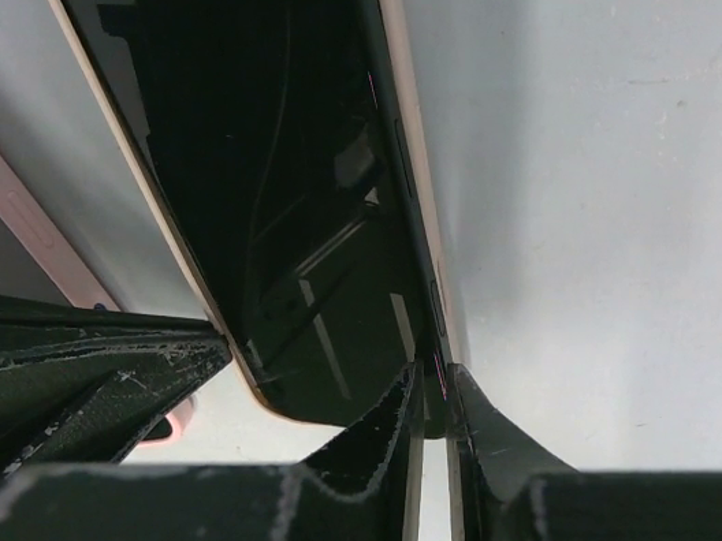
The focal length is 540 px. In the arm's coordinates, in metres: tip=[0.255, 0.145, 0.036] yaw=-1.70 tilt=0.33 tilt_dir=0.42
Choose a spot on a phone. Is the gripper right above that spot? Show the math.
Phone: pixel (38, 268)
Spot straight below the gripper: (441, 348)
Error right in the picture ≈ -0.123 m
Error up in the picture ≈ 0.020 m
Picture right, in the arm's axes = (cos(yaw), sin(yaw)) = (cos(-1.70), sin(-1.70)) = (-0.129, -0.992)
Picture up, in the arm's axes = (-sin(yaw), cos(yaw)) = (0.992, -0.129)
Move = error right × picture right + error up × picture up = -0.123 × (-0.129, -0.992) + 0.020 × (0.992, -0.129) = (0.036, 0.119) m
New position = tip + move = (0.255, 0.145) + (0.036, 0.119) = (0.291, 0.264) m
Distance to move = √(0.036² + 0.119²) = 0.124 m
Lined up (within 0.02 m)? 0.124 ≥ 0.02, so no
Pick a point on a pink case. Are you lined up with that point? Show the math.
Pink case: pixel (17, 208)
Spot straight below the gripper: (441, 348)
Error right in the picture ≈ -0.121 m
Error up in the picture ≈ 0.040 m
Picture right, in the arm's axes = (cos(yaw), sin(yaw)) = (cos(-1.70), sin(-1.70)) = (-0.129, -0.992)
Picture up, in the arm's axes = (-sin(yaw), cos(yaw)) = (0.992, -0.129)
Move = error right × picture right + error up × picture up = -0.121 × (-0.129, -0.992) + 0.040 × (0.992, -0.129) = (0.055, 0.115) m
New position = tip + move = (0.255, 0.145) + (0.055, 0.115) = (0.310, 0.260) m
Distance to move = √(0.055² + 0.115²) = 0.127 m
Lined up (within 0.02 m)? 0.127 ≥ 0.02, so no
